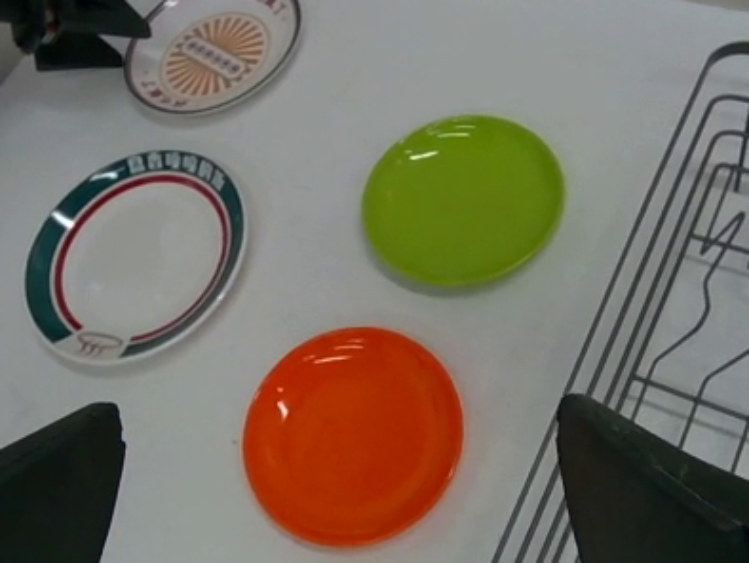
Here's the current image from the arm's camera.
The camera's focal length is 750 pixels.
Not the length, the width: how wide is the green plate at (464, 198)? Probably around 150mm.
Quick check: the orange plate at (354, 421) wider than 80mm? yes
